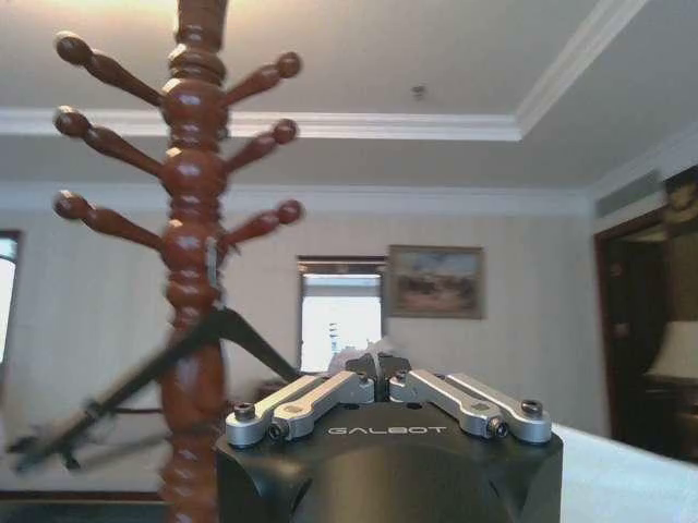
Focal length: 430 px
[INFO] front-most of the spot at pixel (196, 24), the spot at pixel (446, 342): The spot at pixel (196, 24)
[INFO] depth of the spot at pixel (593, 424): 3.4m
[INFO] the spot at pixel (387, 64) depth value: 2.2m
